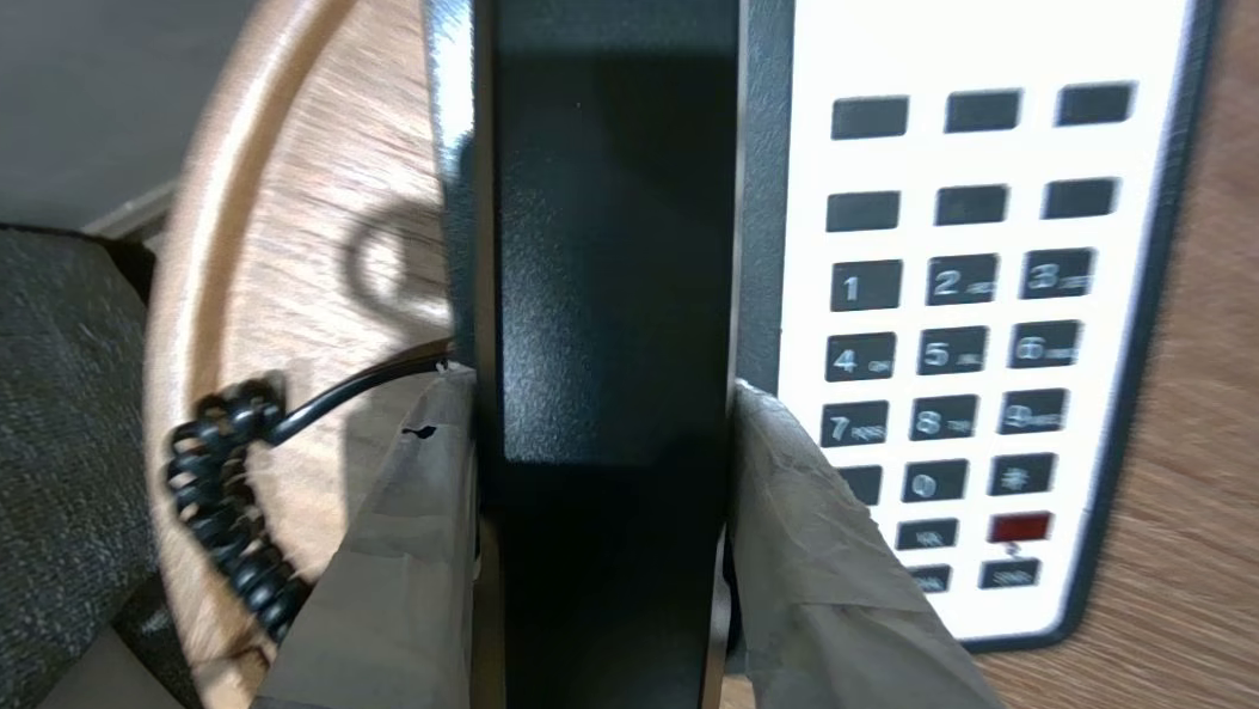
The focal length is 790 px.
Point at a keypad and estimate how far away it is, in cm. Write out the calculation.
Position in the image: (866, 280)
Edge pixels: (831, 286), (900, 286)
Size in pixels = 900 − 831 = 69 px
Actual size ≈ 1.4 cm
Distance from the camera = focal length × actual size ÷ size in pixels = 790 × 1.4 ÷ 69 = 16.0 cm
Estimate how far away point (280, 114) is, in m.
0.194
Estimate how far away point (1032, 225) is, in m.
0.153
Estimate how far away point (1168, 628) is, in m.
0.256
